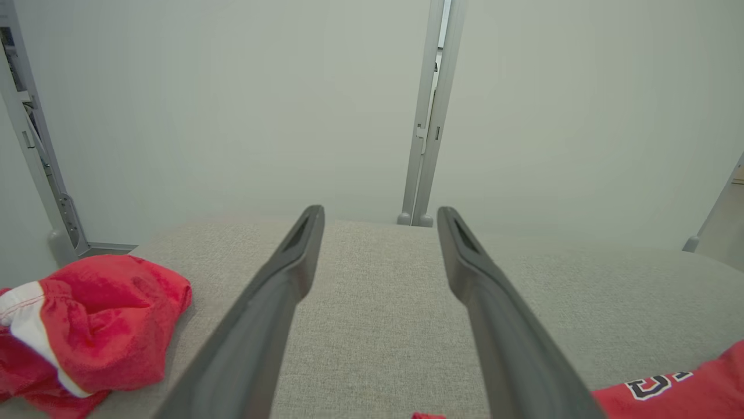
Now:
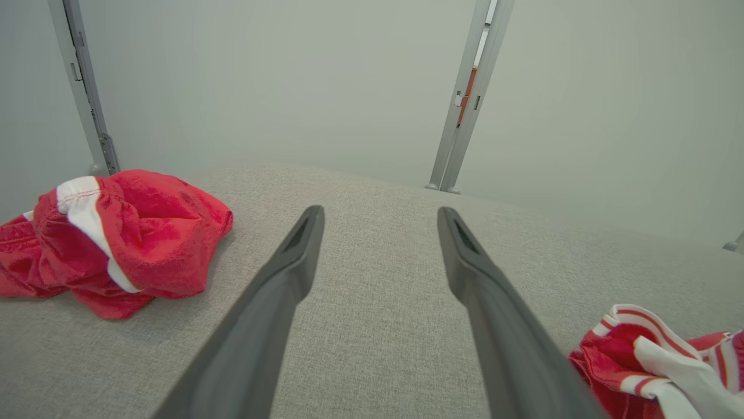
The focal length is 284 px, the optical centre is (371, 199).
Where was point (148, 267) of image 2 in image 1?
[98, 371]
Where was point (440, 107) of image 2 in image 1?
[403, 140]
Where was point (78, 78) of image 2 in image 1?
[31, 145]
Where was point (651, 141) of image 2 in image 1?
[602, 153]
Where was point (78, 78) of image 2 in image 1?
[31, 146]
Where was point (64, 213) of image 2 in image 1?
[7, 325]
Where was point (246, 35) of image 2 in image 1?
[205, 86]
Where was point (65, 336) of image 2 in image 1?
out of view
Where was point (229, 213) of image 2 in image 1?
[187, 287]
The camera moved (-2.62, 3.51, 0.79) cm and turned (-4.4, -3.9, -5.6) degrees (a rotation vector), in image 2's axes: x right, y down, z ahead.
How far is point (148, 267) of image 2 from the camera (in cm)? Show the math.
In image 1: (98, 371)
Lens distortion: too large to triangulate
Depth ≈ 18.1 cm
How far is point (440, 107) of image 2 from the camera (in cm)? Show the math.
In image 1: (403, 140)
Lens distortion: small
Corrected for the turn = (403, 140) rotated by (4.4, 3.9, 5.6) degrees = (430, 121)
Shift in y = 121 - 107 = 14 px
Pixels from centre = 121 - 199 = -78 px
Depth = (focal length * move down - pixels from centre * move ahead) / shift = (284 * 3.51 - (-78) * 0.79) / 14 = (996.84 - (-61.62)) / 14 = 1058.46 / 14 = 75.6 cm
